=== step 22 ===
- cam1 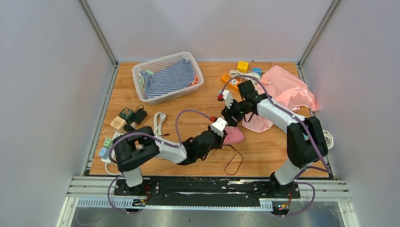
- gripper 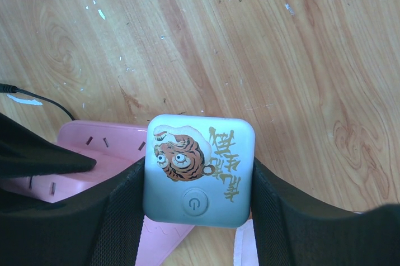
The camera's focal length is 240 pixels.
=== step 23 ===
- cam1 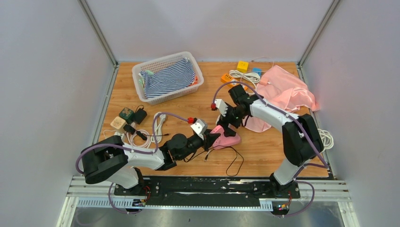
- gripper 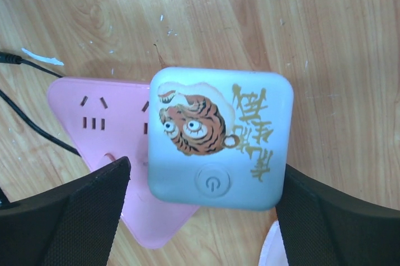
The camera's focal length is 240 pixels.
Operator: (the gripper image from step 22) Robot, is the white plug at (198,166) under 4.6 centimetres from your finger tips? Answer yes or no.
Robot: yes
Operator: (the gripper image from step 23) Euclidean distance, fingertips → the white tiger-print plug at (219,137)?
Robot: 6.0 centimetres
